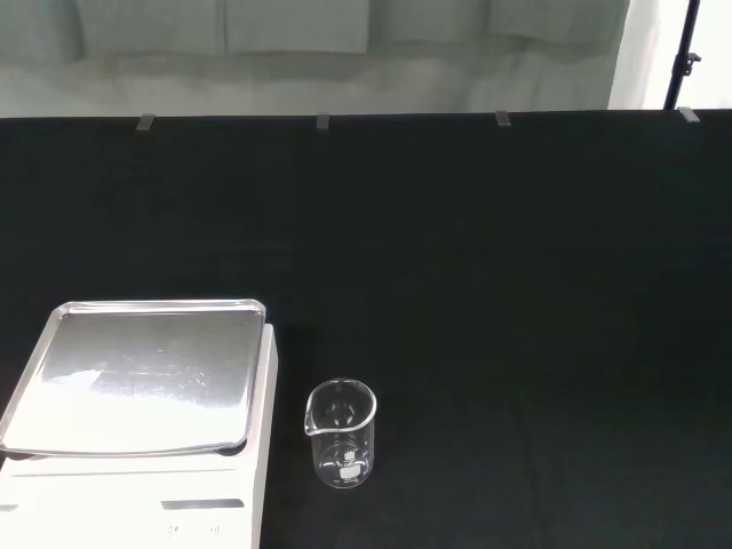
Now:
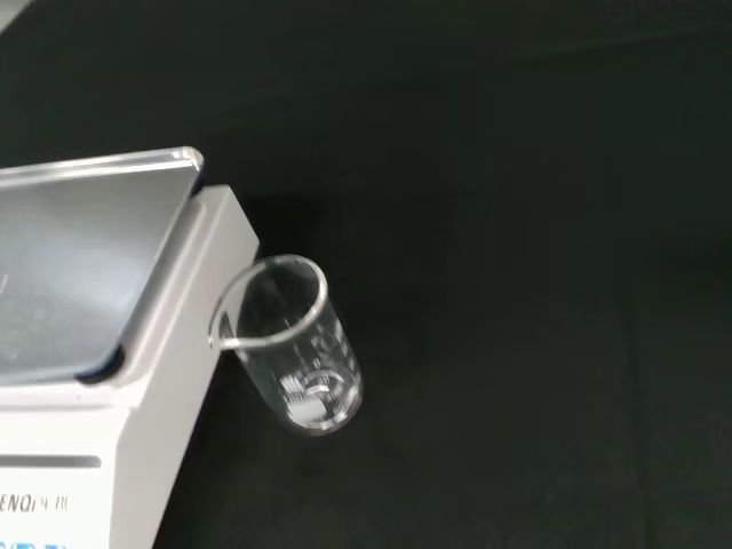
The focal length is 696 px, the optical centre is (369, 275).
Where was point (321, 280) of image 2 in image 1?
[373, 395]
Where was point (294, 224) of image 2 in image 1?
[298, 345]
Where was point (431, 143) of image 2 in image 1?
[385, 295]
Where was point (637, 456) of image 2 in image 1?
[534, 499]
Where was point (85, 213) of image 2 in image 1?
[183, 335]
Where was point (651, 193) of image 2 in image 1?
[525, 345]
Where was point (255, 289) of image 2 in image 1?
[325, 397]
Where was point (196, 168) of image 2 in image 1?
[258, 313]
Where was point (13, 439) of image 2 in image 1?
[171, 490]
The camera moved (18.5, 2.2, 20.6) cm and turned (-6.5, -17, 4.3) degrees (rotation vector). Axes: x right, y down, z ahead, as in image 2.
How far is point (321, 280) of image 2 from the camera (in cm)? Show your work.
Same point in image 1: (373, 395)
Lens distortion: small
With the camera's turn undone = (373, 395) rotated by (6.5, 17, -4.3) degrees = (591, 310)
Parallax in x = 591 - 321 = 270 px
Pixels from centre = 591 - 369 = 222 px
Depth = (focal length · move right - pixels from centre · move ahead) / parallax = (696 · 18.5 - 222 · 20.6) / 270 = (12876 - 4573.2) / 270 = 8302.8 / 270 = 30.8 cm
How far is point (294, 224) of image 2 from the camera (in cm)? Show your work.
Same point in image 1: (298, 345)
Lens distortion: small
With the camera's turn undone = (298, 345) rotated by (6.5, 17, -4.3) degrees = (509, 263)
Parallax in x = 509 - 294 = 215 px
Pixels from centre = 509 - 369 = 140 px
Depth = (focal length · move right - pixels from centre · move ahead) / parallax = (696 · 18.5 - 140 · 20.6) / 215 = (12876 - 2884) / 215 = 9992 / 215 = 46.5 cm
